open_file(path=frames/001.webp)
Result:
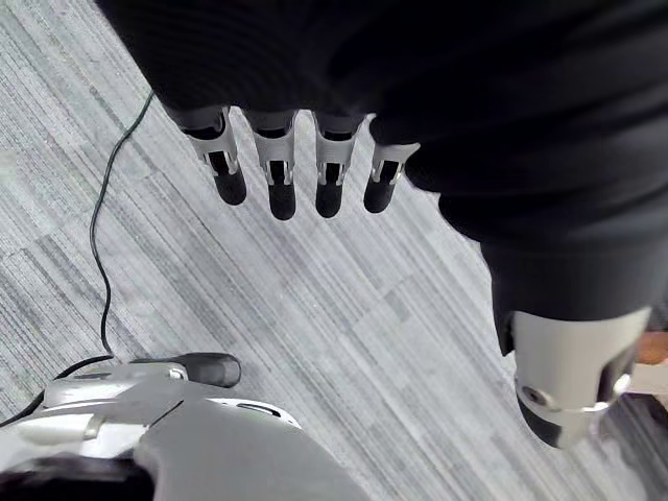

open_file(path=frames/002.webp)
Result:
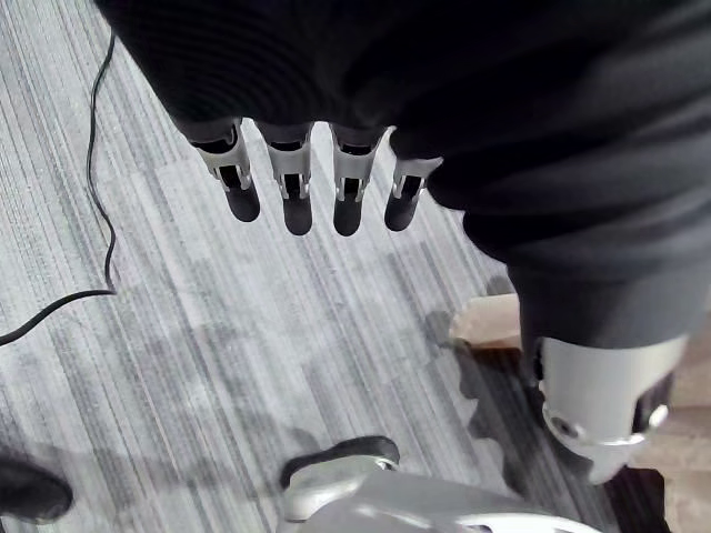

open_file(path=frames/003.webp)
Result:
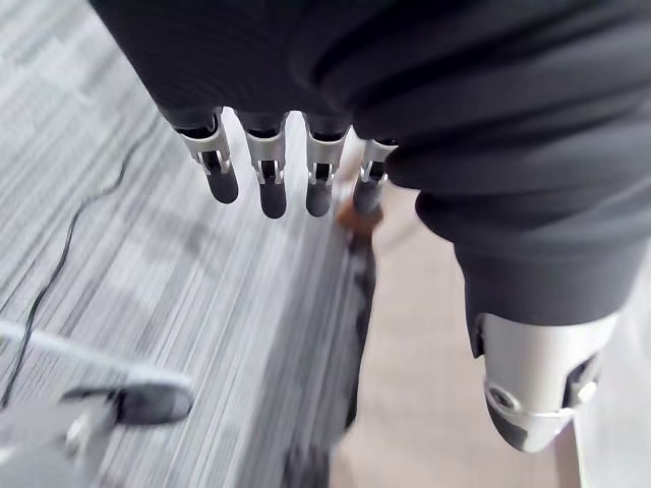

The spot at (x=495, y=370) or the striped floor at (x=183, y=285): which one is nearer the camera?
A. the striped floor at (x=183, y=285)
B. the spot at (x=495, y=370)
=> B. the spot at (x=495, y=370)
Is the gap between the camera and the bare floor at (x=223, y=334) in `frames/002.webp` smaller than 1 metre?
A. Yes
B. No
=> A. Yes
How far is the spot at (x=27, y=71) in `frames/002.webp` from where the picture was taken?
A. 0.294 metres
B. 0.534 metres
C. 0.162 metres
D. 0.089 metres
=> B. 0.534 metres
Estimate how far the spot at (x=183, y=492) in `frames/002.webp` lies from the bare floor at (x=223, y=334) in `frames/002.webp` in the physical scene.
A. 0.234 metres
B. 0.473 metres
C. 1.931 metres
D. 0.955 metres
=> A. 0.234 metres
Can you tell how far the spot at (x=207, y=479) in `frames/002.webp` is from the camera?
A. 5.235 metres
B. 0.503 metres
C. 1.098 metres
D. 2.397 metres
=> B. 0.503 metres
